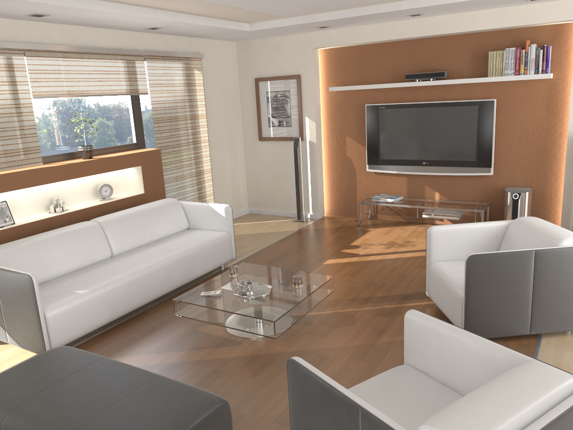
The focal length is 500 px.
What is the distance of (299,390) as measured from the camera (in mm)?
2062

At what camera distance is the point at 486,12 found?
5381mm

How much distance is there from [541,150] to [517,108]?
55 centimetres

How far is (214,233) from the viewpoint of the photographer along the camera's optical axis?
16.9 ft

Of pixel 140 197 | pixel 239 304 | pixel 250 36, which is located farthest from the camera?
pixel 250 36

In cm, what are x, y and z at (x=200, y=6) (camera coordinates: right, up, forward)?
(-82, 198, 473)

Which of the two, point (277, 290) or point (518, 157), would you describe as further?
point (518, 157)

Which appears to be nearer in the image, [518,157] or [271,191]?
[518,157]

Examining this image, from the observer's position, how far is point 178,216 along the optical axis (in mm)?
5333

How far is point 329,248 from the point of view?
18.7 ft

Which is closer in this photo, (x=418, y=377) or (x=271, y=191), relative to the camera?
(x=418, y=377)

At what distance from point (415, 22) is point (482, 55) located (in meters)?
0.86

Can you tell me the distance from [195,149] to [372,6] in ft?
9.19

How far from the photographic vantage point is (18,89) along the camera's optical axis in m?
4.43

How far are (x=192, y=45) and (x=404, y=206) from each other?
3368mm

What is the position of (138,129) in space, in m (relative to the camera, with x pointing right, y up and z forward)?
(-1.77, 1.02, 5.94)

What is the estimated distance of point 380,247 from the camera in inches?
221

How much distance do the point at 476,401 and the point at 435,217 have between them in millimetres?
4579

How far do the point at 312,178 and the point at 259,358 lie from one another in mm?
3906

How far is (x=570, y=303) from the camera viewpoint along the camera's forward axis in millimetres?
3352

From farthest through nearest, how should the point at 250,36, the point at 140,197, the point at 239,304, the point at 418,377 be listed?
the point at 250,36 → the point at 140,197 → the point at 239,304 → the point at 418,377

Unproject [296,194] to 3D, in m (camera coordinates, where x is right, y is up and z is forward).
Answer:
(0.14, 0.29, 6.88)

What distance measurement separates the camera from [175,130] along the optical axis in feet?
20.2
